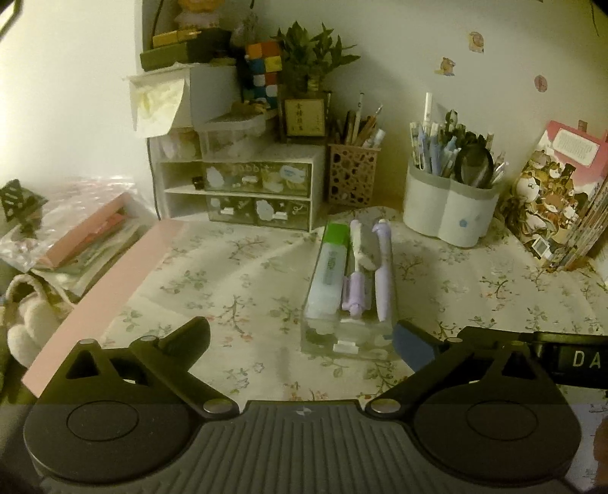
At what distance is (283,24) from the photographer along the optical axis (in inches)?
12.81

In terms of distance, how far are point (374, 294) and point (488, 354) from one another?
0.14 metres

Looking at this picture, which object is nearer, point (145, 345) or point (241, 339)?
point (145, 345)

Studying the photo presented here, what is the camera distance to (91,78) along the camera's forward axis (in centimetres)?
38.9

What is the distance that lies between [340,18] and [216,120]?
0.845 ft

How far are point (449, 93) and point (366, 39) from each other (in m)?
0.15

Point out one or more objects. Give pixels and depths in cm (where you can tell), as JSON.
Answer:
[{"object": "floral worktop", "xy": [236, 281], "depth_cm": 28.5}, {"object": "lilac pen", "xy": [383, 274], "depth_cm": 23.0}, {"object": "white eraser", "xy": [366, 249], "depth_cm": 23.6}, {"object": "green-capped highlighter", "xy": [330, 266], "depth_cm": 23.5}, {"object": "clear tray", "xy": [348, 338]}]

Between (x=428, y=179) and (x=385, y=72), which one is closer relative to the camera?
(x=428, y=179)

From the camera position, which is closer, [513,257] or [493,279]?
[493,279]

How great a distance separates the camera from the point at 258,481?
37mm

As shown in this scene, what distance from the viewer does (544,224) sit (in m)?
0.31

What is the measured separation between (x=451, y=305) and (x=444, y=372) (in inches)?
8.77

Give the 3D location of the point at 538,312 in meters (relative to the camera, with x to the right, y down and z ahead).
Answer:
(0.275, 0.066, 0.242)

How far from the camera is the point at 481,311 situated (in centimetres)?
25.2

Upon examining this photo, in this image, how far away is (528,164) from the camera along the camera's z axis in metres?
0.36

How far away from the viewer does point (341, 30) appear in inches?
12.87

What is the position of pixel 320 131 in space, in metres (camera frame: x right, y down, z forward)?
(0.023, -0.172, 0.363)

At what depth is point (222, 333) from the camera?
0.767 ft
